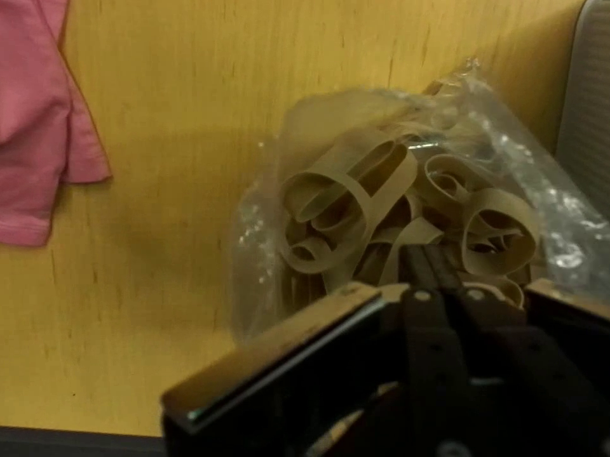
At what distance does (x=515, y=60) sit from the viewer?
284 mm

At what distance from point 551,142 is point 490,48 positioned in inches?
2.99

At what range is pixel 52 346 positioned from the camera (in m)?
0.41

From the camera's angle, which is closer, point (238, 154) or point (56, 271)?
point (238, 154)

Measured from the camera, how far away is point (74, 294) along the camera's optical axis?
0.39m

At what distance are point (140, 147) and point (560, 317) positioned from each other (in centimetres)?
29.4

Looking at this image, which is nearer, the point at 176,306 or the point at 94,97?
the point at 94,97

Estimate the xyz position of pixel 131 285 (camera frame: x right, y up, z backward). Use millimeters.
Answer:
(-136, -45, -380)

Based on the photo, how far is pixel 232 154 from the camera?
32.9cm

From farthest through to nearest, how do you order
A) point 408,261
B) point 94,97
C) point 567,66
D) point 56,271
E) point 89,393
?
point 89,393, point 56,271, point 94,97, point 567,66, point 408,261

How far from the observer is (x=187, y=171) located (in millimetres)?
338

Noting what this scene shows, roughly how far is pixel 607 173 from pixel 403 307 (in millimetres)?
190

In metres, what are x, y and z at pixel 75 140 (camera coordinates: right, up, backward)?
(-0.154, 0.060, -0.331)

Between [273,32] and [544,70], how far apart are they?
0.565 ft

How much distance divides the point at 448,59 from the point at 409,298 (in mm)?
210

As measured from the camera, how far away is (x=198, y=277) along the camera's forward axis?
0.37 m

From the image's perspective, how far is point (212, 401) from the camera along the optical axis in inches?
3.37

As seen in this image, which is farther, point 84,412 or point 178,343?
point 84,412

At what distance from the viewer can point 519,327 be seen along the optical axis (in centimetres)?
11.0

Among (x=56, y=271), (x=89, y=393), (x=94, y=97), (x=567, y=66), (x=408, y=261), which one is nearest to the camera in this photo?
(x=408, y=261)

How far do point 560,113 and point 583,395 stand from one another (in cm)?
26.1

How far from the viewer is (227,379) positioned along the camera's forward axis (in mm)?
92

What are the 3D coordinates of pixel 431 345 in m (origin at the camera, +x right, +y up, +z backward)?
(0.028, -0.026, -0.101)
